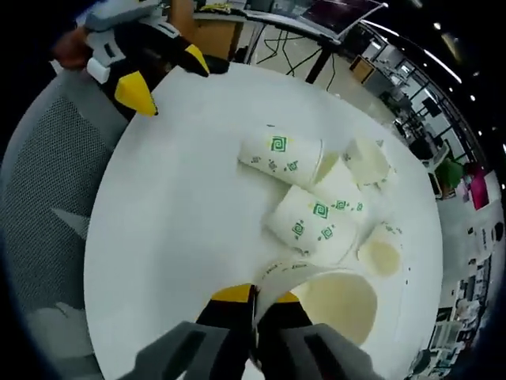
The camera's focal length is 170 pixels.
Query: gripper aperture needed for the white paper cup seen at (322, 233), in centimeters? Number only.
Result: 5.4
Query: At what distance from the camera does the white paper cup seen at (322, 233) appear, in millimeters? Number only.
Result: 144
